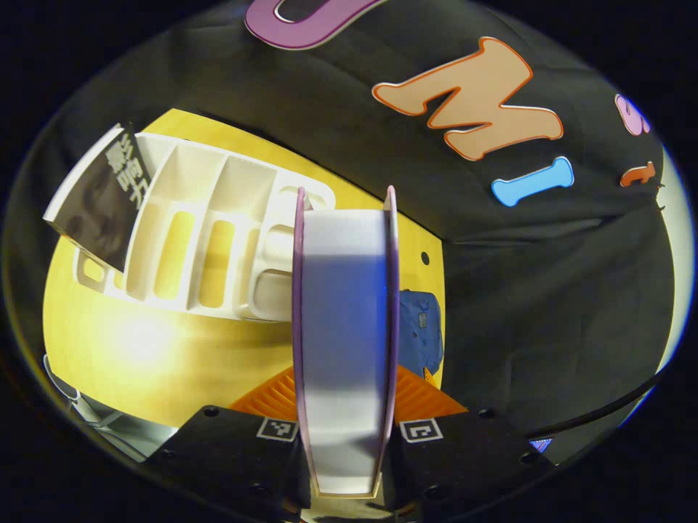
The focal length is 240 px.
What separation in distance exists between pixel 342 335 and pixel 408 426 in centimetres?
4.8

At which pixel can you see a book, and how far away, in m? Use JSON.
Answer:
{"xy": [344, 320], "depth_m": 0.075}

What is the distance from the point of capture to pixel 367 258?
79 mm

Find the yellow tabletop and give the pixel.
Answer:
[159, 363]

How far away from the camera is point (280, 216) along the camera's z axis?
1.055 ft

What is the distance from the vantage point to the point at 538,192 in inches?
19.29

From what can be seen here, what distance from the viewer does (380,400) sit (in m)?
0.071

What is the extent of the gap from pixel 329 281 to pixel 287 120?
0.525 m

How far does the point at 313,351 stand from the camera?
7.3 cm

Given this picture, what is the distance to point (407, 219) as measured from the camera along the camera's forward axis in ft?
2.684

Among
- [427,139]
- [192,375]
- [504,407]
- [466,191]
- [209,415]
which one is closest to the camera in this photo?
[209,415]

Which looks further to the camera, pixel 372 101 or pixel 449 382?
pixel 449 382

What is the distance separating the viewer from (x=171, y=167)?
0.252 meters

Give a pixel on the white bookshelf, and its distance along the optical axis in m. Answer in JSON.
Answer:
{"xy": [203, 247], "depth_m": 0.400}

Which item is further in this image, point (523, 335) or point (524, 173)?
point (523, 335)

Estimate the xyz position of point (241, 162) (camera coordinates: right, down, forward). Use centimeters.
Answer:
(-15.5, -16.4, 28.3)

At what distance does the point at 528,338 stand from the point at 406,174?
0.997 m

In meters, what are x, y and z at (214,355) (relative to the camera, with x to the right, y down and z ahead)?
(-0.257, 0.202, 0.355)

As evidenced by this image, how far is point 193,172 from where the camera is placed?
283mm

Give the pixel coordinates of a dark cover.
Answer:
(101, 203)

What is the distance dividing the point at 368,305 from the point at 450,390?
137.6cm

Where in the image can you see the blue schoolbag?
(421, 330)
